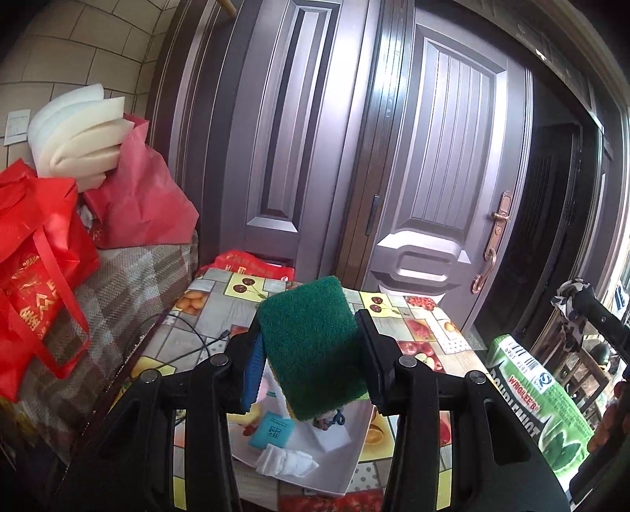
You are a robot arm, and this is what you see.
Find the distance between the spot at pixel (314, 208) and the camera. Answer in cm. Just the number. 94.2
What's the distance from my viewpoint to the spot at pixel (490, 254) (cm)? Just the number. 97.8
Tell me if the spot at pixel (278, 164) is nearer to the camera than 40 cm. No
So how far is the spot at pixel (278, 164) from the spot at pixel (446, 402) (cm)? Just the number. 93.4
